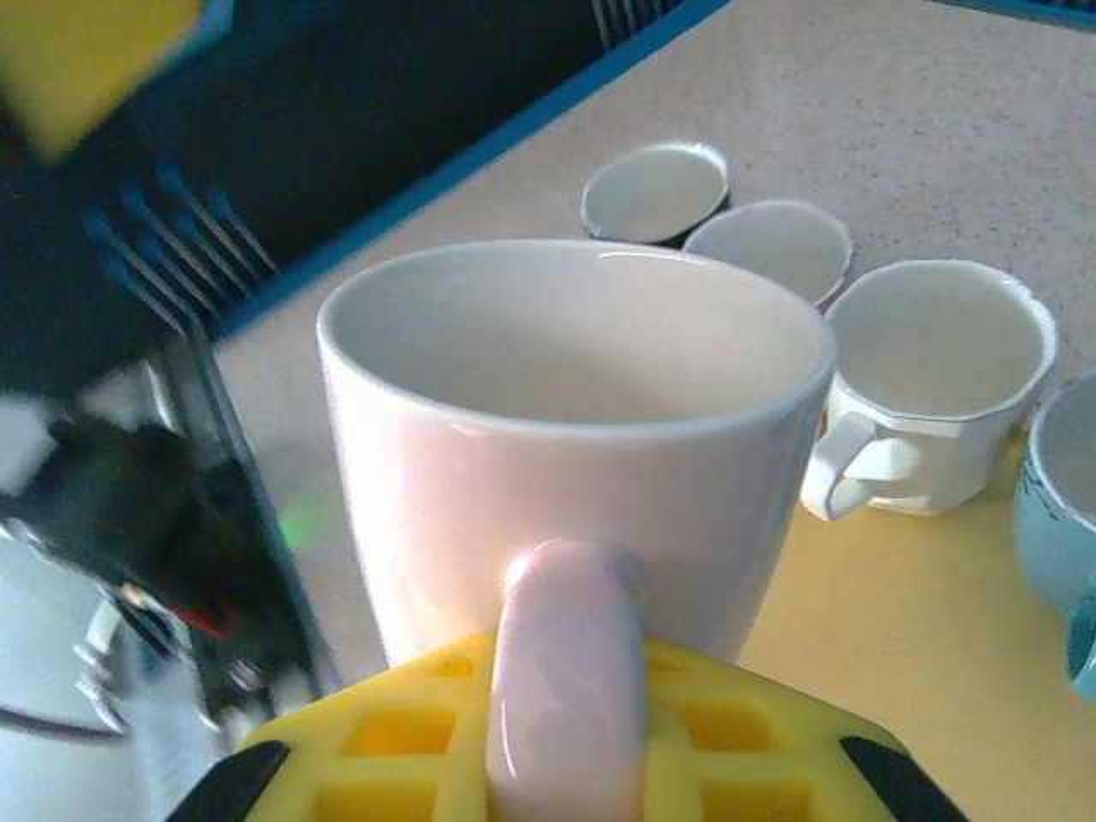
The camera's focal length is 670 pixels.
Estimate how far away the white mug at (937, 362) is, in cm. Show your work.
True span ~ 11.6 cm
Opposite edges: (916, 512), (952, 261)
Apparent span = sqrt((952 - 916)**2 + (512 - 261)**2) = 254 px
Distance = focal length * true span / apparent span = 670 * 11.6 / 254 = 30.6 cm
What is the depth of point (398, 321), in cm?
12.6
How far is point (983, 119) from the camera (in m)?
0.487
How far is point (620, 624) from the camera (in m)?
0.070
